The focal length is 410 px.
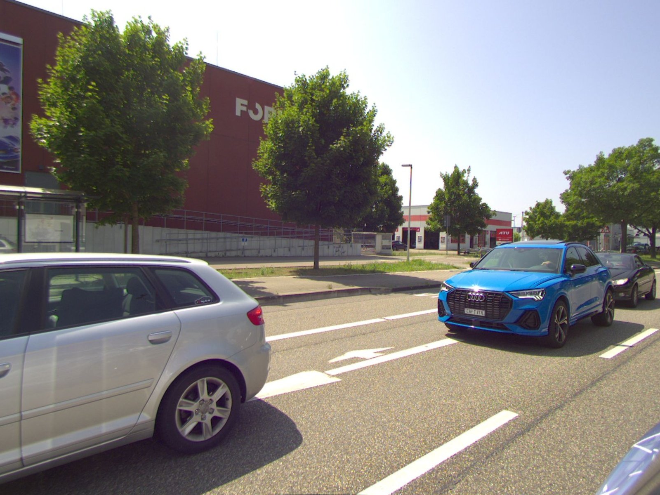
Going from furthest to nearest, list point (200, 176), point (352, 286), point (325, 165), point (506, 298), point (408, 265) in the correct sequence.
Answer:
point (200, 176)
point (408, 265)
point (325, 165)
point (352, 286)
point (506, 298)

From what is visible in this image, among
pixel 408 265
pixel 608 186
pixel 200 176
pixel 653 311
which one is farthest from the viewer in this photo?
pixel 608 186

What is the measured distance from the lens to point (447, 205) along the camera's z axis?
39.7 m

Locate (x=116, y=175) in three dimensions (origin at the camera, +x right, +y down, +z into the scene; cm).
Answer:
(-597, -192, 1125)

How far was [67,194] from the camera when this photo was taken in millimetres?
10534

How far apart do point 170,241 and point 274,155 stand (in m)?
10.4

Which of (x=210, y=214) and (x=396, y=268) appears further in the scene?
(x=210, y=214)

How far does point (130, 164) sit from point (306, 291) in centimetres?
632

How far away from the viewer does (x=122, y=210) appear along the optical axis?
12419 millimetres

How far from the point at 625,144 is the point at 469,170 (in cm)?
1324

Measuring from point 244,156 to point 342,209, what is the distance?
14.3 m

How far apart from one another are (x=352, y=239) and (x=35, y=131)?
2717 cm

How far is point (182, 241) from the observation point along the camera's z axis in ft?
77.9

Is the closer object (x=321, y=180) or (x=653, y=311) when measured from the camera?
(x=653, y=311)

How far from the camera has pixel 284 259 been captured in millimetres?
23861

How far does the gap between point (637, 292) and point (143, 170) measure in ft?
45.2

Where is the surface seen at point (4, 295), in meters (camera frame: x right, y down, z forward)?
(-2.00, 0.28, 2.45)

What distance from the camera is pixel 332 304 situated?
1058 cm

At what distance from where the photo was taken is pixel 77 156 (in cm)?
1074

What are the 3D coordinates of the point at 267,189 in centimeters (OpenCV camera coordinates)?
(-245, -216, 1581)

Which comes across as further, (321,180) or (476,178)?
(476,178)

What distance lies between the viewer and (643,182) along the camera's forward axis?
114 ft

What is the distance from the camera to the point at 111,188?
11958mm
